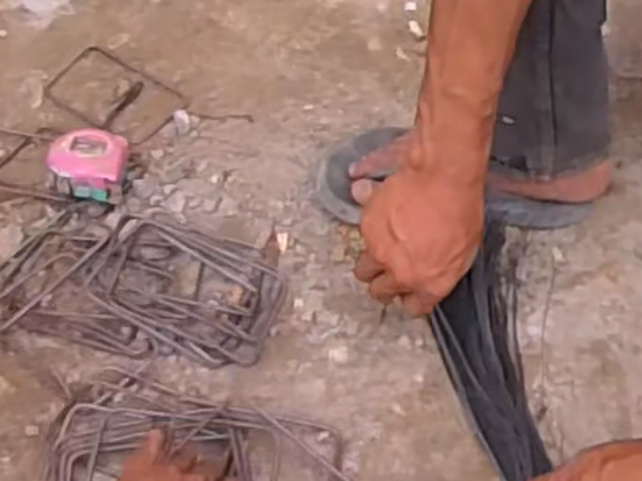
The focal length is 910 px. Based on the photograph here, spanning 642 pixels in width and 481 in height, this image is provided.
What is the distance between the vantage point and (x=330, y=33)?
3.760 feet

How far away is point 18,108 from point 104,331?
346mm

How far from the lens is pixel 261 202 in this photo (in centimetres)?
96.1

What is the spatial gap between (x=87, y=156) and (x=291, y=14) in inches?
14.61

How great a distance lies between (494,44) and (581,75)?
0.203 metres

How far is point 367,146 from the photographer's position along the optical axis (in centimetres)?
95.0

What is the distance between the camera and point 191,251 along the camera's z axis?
91.4 centimetres

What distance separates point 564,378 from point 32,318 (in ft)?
1.676

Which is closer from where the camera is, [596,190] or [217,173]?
[596,190]

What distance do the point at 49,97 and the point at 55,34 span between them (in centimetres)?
10.5

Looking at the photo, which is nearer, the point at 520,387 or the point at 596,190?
the point at 520,387

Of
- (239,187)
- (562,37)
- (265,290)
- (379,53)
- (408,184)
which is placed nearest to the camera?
(408,184)

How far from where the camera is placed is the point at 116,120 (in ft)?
3.431

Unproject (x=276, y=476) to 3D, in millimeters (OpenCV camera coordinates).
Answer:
(-37, 197, 747)

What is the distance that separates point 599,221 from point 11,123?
661 millimetres

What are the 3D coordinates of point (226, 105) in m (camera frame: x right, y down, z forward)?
(-0.110, -0.157, 1.066)

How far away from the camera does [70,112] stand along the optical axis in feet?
3.482

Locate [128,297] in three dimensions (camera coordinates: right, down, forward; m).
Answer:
(-0.185, 0.055, 0.871)

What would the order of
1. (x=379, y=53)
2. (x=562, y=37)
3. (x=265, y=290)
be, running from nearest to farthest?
1. (x=562, y=37)
2. (x=265, y=290)
3. (x=379, y=53)

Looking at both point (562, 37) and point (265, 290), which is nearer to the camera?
point (562, 37)

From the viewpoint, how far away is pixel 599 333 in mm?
847

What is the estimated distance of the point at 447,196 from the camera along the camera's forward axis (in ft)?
2.299

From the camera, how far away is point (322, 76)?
3.622ft
